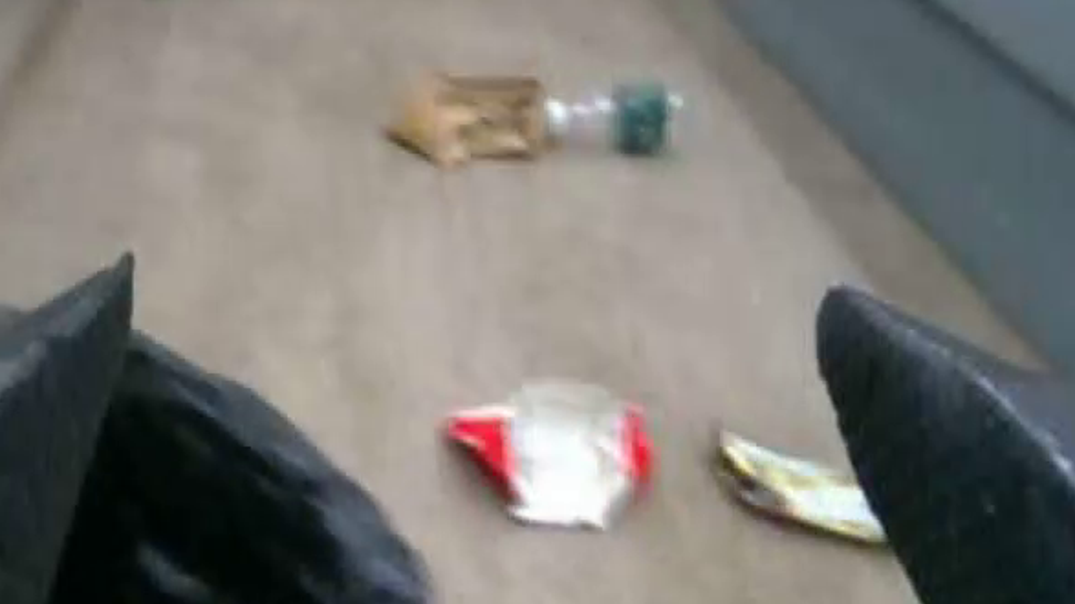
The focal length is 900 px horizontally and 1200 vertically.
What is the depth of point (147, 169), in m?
0.979
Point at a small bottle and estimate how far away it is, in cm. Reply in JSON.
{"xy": [634, 116], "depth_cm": 110.0}
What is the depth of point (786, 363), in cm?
83.9
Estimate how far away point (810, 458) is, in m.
0.745
